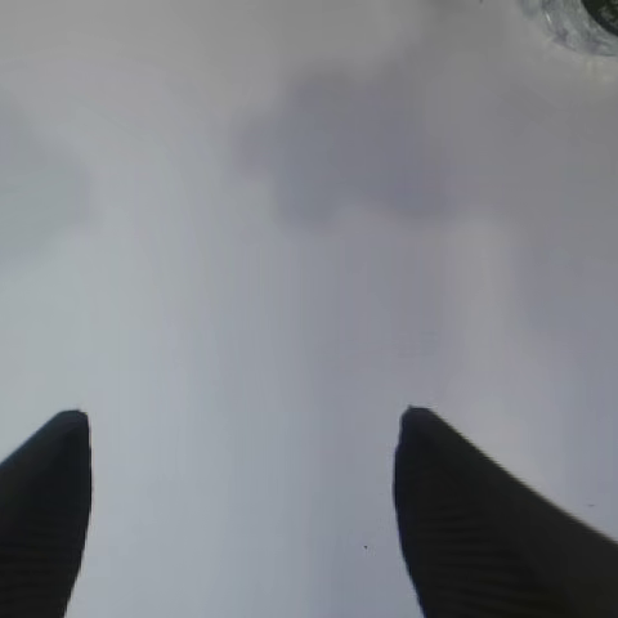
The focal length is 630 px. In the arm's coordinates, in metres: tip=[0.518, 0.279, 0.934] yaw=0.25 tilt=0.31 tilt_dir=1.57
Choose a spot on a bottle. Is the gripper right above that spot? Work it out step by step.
Bottle: pixel (605, 28)
Spot straight below the gripper: (209, 337)
Error right in the image ≈ 0.156 m
Error up in the image ≈ 0.127 m
Image right, in the arm's axes = (cos(yaw), sin(yaw)) = (cos(0.25), sin(0.25)) = (0.969, 0.247)
Image up, in the arm's axes = (-sin(yaw), cos(yaw)) = (-0.247, 0.969)
Move = error right · image right + error up · image up = 0.156 · (0.969, 0.247) + 0.127 · (-0.247, 0.969) = (0.120, 0.162) m
New position = tip + move = (0.518, 0.279) + (0.120, 0.162) = (0.638, 0.441) m
Length of the move = √(0.120² + 0.162²) = 0.202 m
Lined up (within 0.02 m)? 0.202 ≥ 0.02, so no
